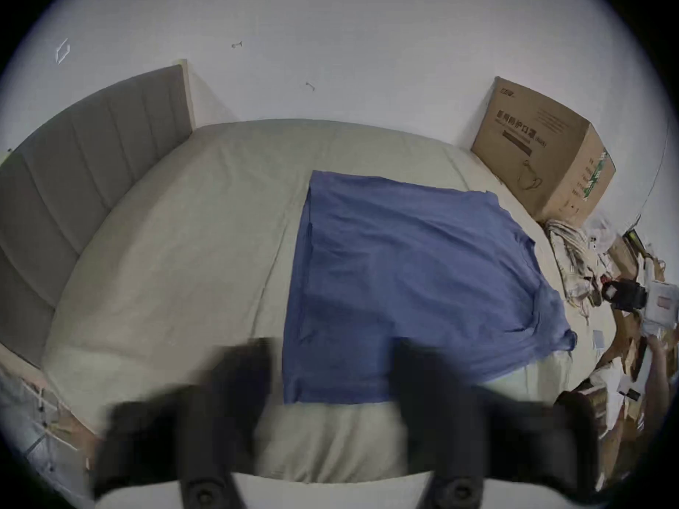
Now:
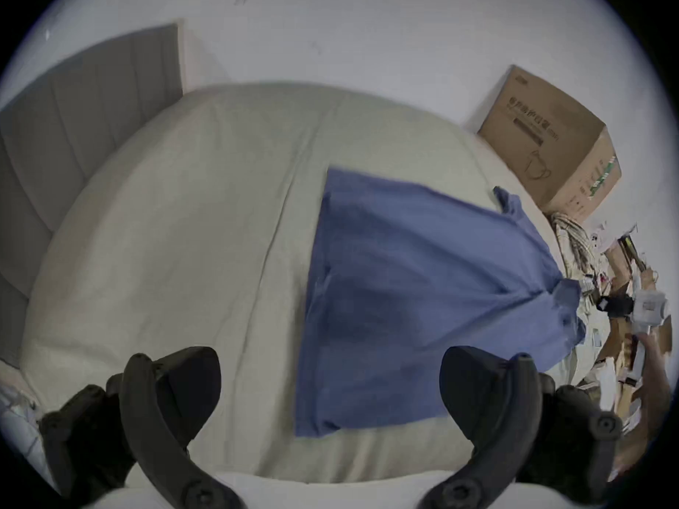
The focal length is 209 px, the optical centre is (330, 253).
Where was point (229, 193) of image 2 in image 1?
[238, 228]
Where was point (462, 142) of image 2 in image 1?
[453, 161]
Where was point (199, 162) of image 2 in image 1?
[211, 199]
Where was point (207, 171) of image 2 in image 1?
[219, 207]
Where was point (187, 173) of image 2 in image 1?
[201, 209]
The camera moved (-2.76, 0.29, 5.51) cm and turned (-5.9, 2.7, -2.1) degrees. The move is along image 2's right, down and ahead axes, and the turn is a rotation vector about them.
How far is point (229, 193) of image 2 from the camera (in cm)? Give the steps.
Match in image 1: (238, 228)
Lens distortion: too large to triangulate
Estimated depth ~ 29.1 cm
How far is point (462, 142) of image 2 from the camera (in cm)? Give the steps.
Match in image 1: (453, 161)
Lens distortion: too large to triangulate
Estimated depth ~ 64.0 cm
